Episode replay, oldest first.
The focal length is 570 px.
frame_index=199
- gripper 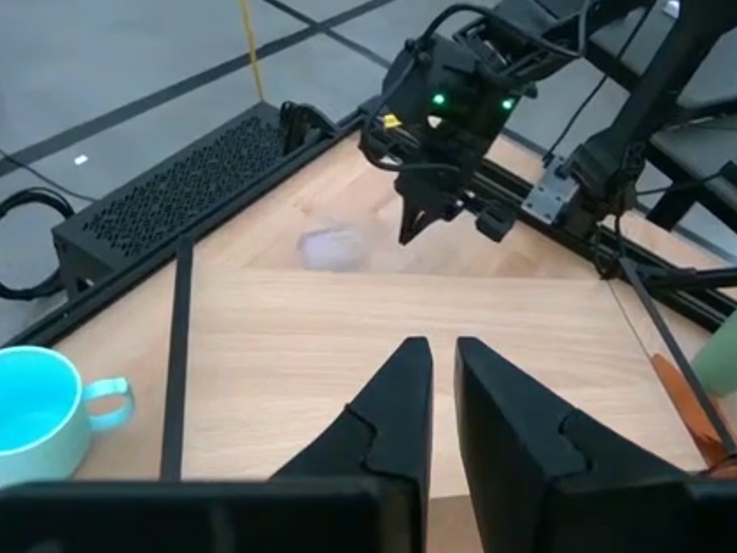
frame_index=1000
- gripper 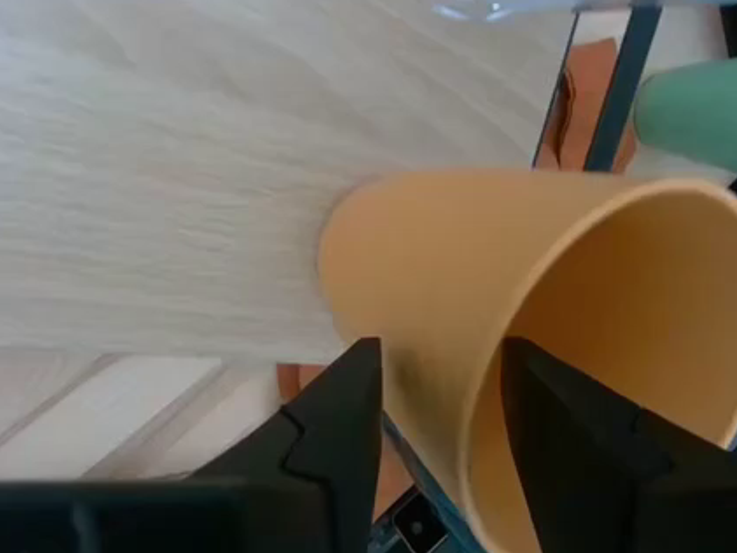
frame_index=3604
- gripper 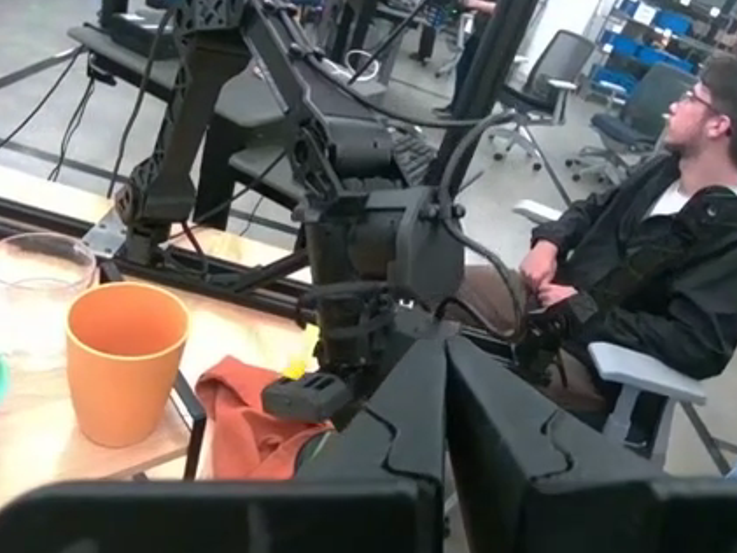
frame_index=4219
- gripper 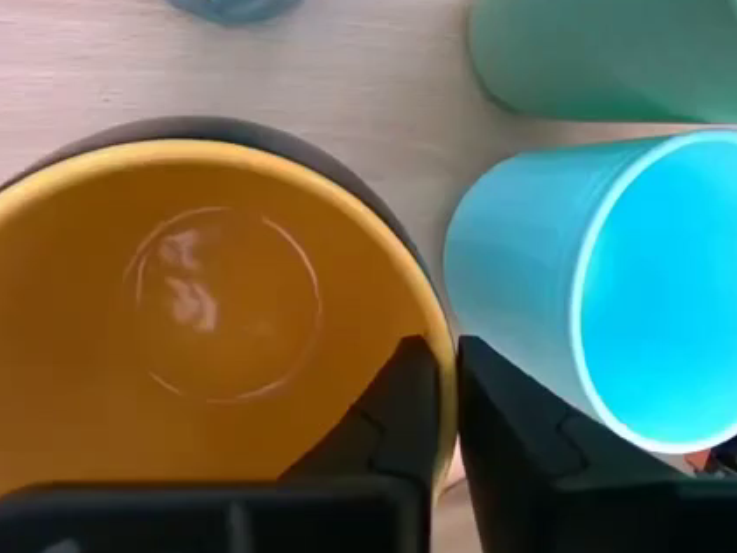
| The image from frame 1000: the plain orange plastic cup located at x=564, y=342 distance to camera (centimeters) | 15.2 |
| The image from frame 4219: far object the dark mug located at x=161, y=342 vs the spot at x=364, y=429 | dark mug located at x=161, y=342 |
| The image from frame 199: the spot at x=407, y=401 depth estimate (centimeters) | 7.7 |
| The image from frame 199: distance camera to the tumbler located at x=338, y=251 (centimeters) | 70.9 |
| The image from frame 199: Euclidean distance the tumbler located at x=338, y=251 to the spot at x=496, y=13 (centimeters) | 33.2 |
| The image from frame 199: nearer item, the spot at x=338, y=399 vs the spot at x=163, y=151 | spot at x=338, y=399 |
